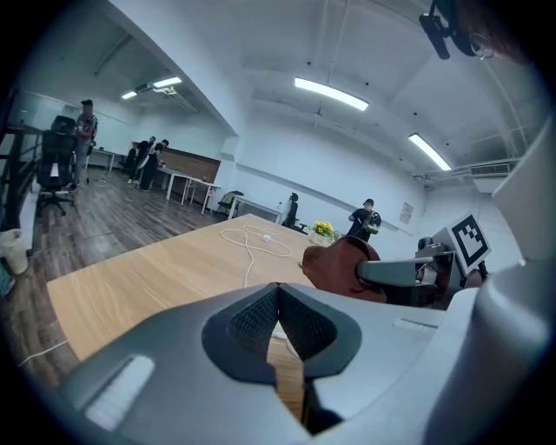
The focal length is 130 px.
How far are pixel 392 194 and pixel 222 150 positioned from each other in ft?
15.005

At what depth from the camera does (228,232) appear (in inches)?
22.15

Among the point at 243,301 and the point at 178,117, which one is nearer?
the point at 243,301

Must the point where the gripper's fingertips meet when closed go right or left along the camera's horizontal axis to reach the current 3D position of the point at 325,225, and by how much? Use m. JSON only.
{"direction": "right", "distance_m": 0.345}

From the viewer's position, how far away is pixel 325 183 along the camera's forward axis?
2995 mm

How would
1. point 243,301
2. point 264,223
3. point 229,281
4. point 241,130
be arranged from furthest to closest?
point 241,130 > point 264,223 > point 229,281 > point 243,301

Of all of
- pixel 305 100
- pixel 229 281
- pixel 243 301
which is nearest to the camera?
pixel 243 301

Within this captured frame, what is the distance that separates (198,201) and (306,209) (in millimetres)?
2970

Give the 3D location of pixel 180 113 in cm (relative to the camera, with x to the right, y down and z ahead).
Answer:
(-323.3, -358.2, 304.1)

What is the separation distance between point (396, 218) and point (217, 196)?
16.060 feet

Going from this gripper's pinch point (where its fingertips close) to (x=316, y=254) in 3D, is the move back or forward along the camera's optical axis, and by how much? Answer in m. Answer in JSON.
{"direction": "forward", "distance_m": 0.066}

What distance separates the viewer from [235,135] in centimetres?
281.0

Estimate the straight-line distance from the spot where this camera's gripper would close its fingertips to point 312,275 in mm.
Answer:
77

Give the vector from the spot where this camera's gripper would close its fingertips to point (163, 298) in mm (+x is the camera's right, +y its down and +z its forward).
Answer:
(-200, 79, 51)

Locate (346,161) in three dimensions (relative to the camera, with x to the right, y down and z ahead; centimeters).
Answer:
(169.2, -145.9, 285.3)

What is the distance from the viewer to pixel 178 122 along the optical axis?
3095mm

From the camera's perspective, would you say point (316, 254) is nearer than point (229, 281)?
Yes

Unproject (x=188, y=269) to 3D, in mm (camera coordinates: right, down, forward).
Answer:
(-200, 112, 256)

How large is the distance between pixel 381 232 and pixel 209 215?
14.724 ft

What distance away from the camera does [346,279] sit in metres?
0.154

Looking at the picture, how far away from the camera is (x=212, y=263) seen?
31.6 centimetres

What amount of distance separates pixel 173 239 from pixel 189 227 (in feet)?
6.763

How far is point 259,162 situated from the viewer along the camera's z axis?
309.2 centimetres

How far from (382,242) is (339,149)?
2771 millimetres

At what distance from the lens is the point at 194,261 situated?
293 mm

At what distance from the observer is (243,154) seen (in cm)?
309.3
